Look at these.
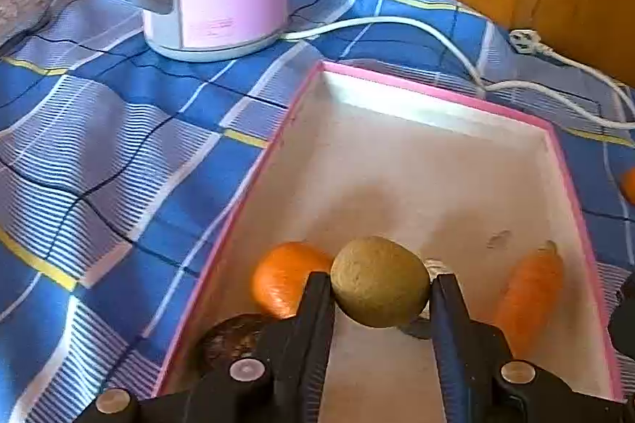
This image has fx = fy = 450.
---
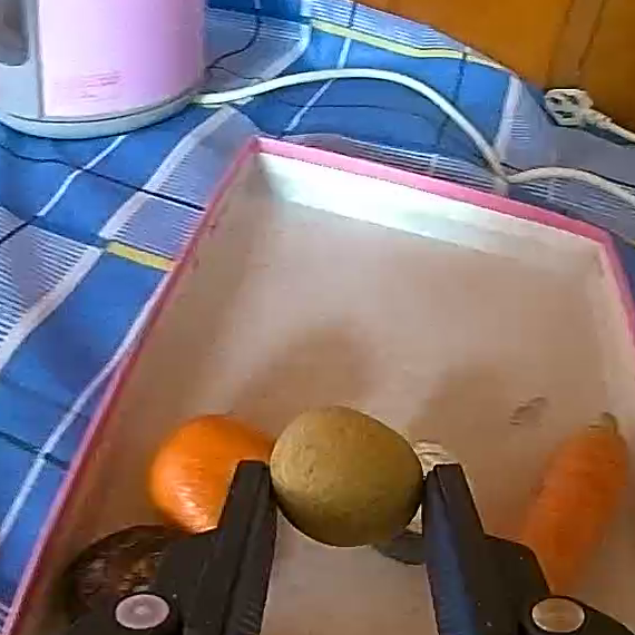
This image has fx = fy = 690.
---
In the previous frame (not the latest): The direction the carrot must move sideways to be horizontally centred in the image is left.
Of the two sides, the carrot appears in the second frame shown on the right.
